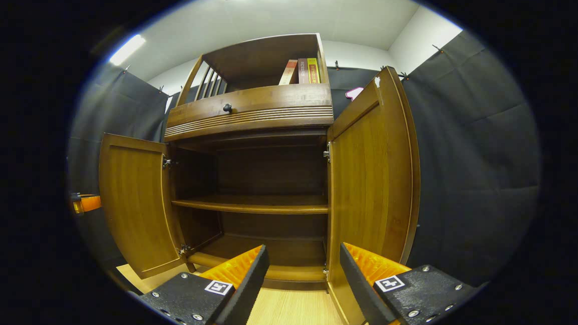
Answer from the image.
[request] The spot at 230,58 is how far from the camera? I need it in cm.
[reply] Depth: 69.2 cm.
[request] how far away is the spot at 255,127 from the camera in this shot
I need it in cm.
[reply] 42.9 cm from the camera.
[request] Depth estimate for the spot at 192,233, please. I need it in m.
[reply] About 0.567 m.
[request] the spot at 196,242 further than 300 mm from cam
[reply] yes
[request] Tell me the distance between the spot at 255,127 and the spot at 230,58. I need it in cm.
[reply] They're about 67.6 cm apart.
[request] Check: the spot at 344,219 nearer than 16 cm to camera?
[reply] no
